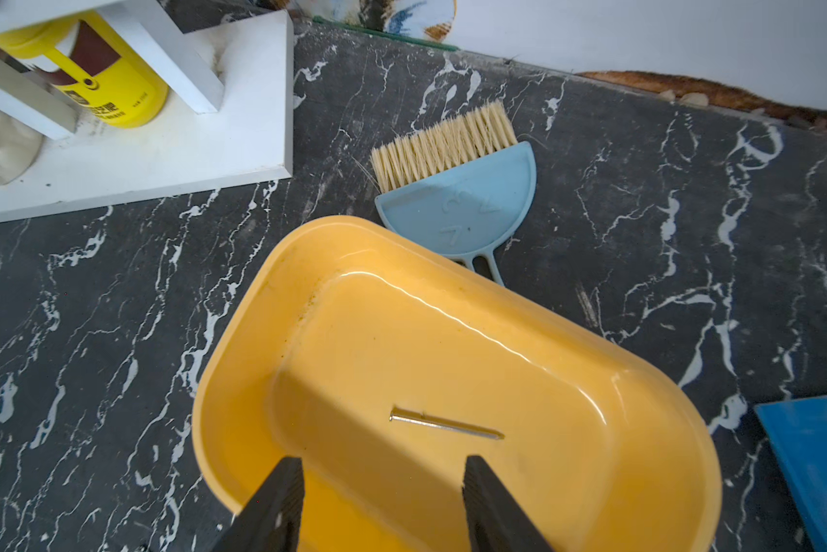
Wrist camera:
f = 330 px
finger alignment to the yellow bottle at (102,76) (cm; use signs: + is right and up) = (-21.9, 11.0)
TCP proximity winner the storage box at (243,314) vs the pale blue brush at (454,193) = storage box
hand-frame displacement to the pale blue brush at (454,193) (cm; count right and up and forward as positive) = (5.3, 3.5, 19.3)
